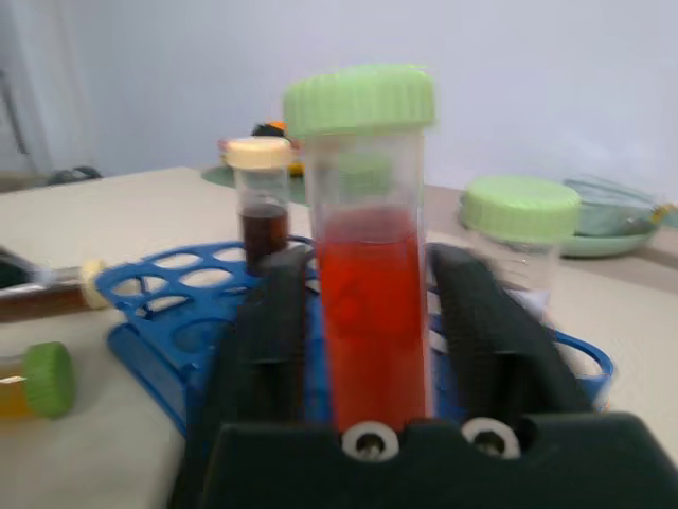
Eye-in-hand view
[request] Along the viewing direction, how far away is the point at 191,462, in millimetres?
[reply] Maybe 63 millimetres.
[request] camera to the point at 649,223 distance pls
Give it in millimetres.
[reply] Roughly 367 millimetres.
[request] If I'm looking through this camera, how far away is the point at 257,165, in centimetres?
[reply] 21.1 centimetres or so.
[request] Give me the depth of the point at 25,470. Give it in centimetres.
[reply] The point at 25,470 sits about 16.5 centimetres away.
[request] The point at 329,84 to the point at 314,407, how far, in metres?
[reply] About 0.116 metres apart.
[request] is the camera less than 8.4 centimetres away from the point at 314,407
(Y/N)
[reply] N
